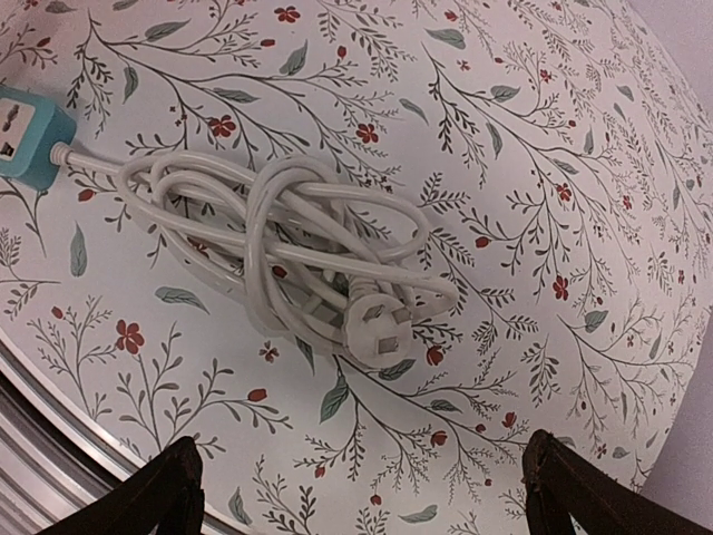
Operator: Estimate depth: the teal power strip near (40, 119).
A) 14.6 centimeters B) 7.4 centimeters C) 5.3 centimeters D) 10.4 centimeters
Robot: A)
Operator: To grab the teal power strip near (40, 119), do I steer left or right?
A) right B) left
Robot: B)
